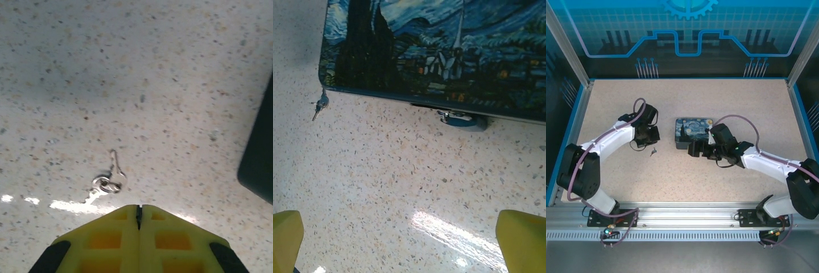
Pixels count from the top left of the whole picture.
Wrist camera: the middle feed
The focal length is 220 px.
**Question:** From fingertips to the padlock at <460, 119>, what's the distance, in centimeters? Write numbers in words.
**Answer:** seven centimetres

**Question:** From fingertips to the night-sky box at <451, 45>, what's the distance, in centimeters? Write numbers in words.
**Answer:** eight centimetres

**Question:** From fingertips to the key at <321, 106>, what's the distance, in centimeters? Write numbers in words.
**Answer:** twenty-two centimetres

